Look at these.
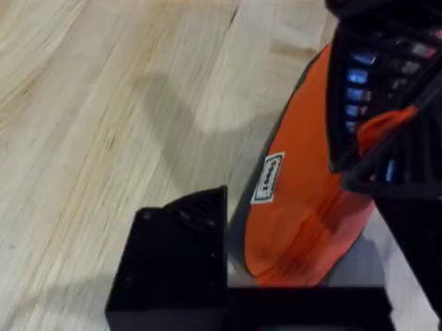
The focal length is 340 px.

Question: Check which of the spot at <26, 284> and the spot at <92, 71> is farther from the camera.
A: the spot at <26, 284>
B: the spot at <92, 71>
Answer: B

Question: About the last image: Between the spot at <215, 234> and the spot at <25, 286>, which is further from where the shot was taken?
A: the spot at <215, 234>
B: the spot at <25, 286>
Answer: B

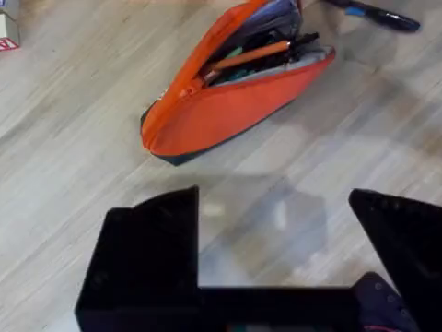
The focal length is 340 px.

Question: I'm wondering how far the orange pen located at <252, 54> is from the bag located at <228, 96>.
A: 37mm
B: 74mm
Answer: B

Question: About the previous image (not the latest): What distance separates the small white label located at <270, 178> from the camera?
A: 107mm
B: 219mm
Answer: B

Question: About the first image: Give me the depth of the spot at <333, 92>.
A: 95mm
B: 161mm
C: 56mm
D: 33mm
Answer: B

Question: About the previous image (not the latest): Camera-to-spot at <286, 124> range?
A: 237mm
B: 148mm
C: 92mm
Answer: A

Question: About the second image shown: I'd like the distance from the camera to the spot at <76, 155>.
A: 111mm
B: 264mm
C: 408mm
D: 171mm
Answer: C

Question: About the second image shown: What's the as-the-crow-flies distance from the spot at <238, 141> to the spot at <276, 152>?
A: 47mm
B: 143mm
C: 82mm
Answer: A

